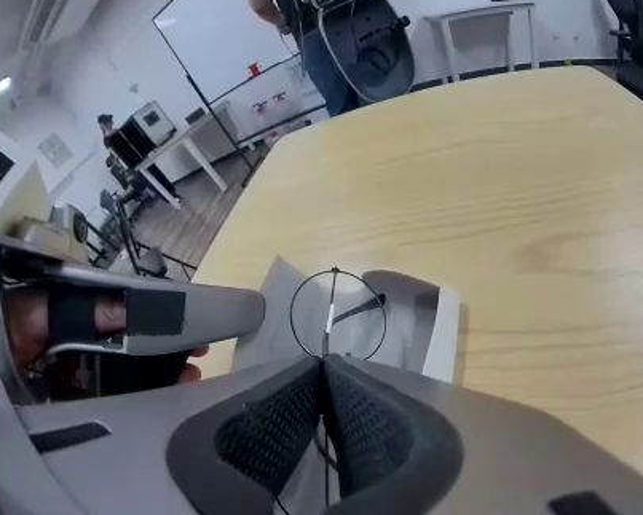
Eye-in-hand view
Out of the surface at (450, 176) and the surface at (449, 310), the one further from the camera is the surface at (450, 176).
The camera is separated from the surface at (321, 169) by 0.321 metres.
Comparing the surface at (232, 106) with the surface at (208, 56), the nearer to the camera is the surface at (208, 56).
The range offset of the surface at (189, 121) beyond the surface at (520, 239) is 2.071 metres.
Going straight from the surface at (450, 176) to the surface at (449, 310) covers 0.141 metres.
